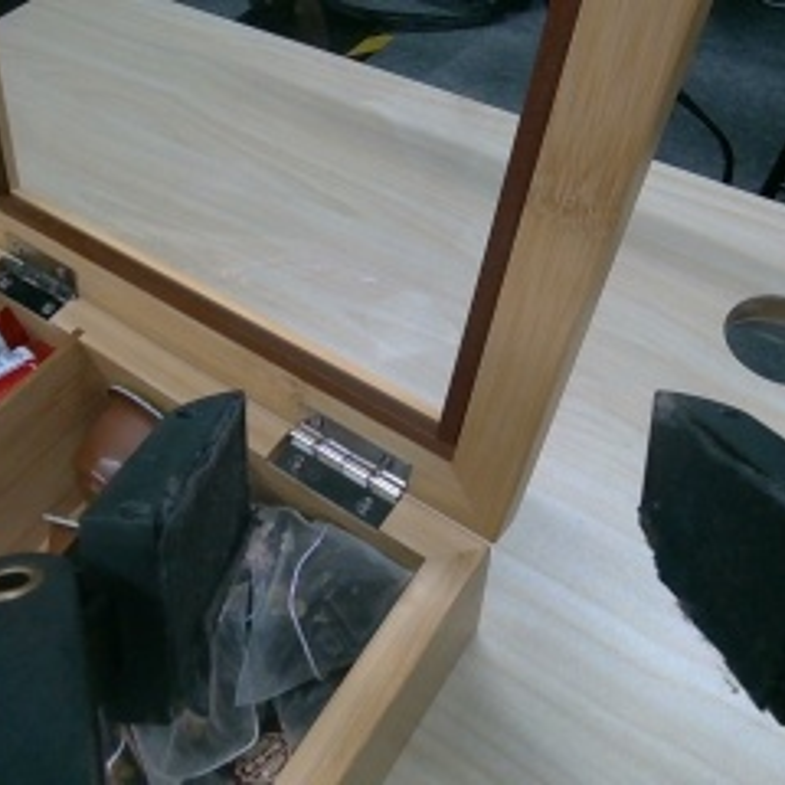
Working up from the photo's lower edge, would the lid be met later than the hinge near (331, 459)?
yes

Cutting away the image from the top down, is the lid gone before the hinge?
yes

